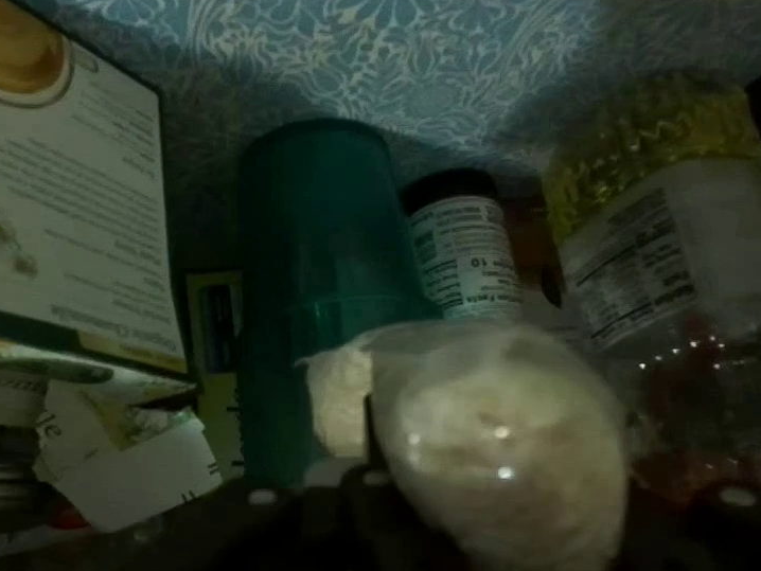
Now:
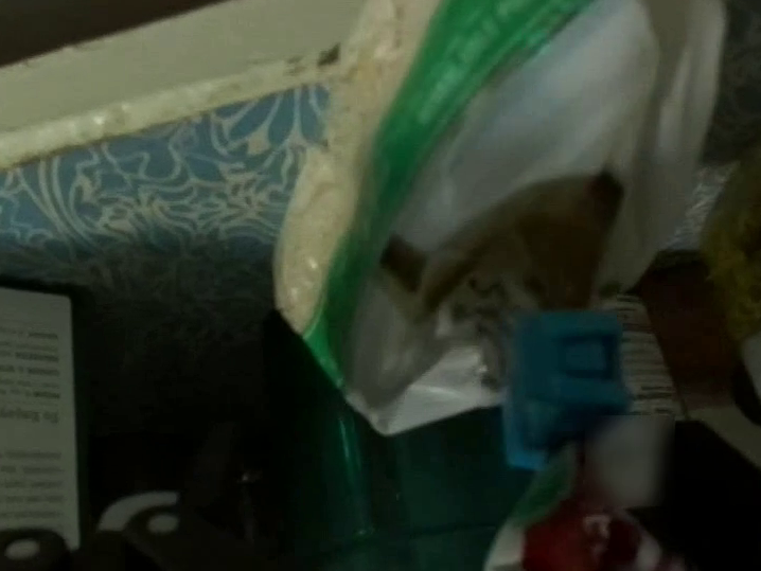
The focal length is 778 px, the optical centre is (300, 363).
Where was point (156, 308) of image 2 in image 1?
[194, 128]
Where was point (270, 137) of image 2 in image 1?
[357, 14]
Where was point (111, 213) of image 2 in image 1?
[228, 36]
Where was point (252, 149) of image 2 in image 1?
[342, 19]
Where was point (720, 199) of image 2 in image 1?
[564, 148]
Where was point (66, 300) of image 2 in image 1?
[155, 96]
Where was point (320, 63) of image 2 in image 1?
out of view
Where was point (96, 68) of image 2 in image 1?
out of view
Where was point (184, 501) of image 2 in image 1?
on the gripper
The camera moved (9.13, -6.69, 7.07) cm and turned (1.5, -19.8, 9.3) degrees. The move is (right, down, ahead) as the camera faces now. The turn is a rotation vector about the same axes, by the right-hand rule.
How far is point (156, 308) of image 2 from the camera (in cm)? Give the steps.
In image 1: (194, 128)
Lens distortion: small
With the camera's turn undone = (194, 128) rotated by (-1.5, 19.8, -9.3) degrees = (429, 147)
Shift in x = 429 − 156 = 273 px
Pixels from centre = 429 − 300 = 129 px
Depth = (focal length × move right − pixels from centre × move ahead) ÷ shift = (778 × 9.13 − 129 × 7.07) ÷ 273 = (7103.14 − 912.03) ÷ 273 = 6191.11 ÷ 273 = 22.7 cm
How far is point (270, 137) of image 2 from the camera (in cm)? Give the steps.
In image 1: (357, 14)
Lens distortion: small
With the camera's turn undone = (357, 14) rotated by (-1.5, 19.8, -9.3) degrees = (580, -15)
Shift in x = 580 − 270 = 310 px
Pixels from centre = 580 − 300 = 280 px
Depth = (focal length × move right − pixels from centre × move ahead) ÷ shift = (778 × 9.13 − 280 × 7.07) ÷ 310 = (7103.14 − 1979.6) ÷ 310 = 5123.54 ÷ 310 = 16.5 cm
